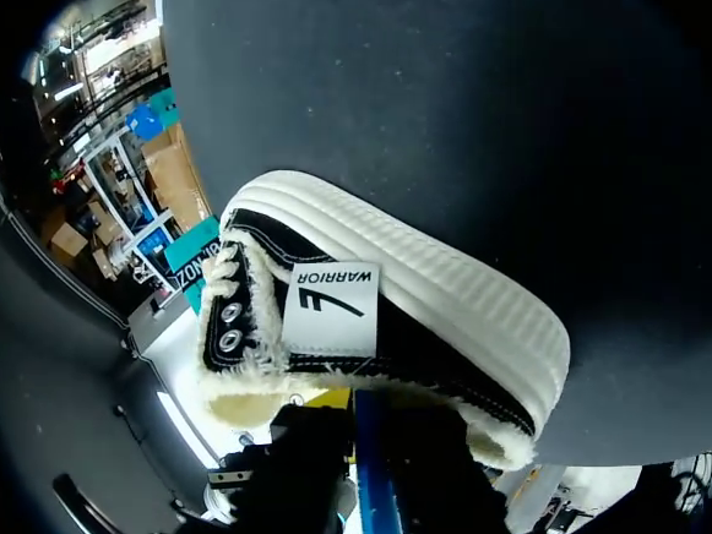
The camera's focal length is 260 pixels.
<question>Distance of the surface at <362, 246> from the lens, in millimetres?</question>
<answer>I'd say 107mm.</answer>
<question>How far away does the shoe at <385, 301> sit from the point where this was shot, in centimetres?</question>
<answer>9.3cm from the camera.</answer>
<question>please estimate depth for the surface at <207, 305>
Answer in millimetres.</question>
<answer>111mm, roughly.</answer>
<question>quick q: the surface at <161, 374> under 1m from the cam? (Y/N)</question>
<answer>N</answer>
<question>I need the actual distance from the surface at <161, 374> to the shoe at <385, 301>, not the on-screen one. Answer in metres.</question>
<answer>I get 4.041m.</answer>
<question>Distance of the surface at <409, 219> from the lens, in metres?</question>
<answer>0.107m or so.</answer>
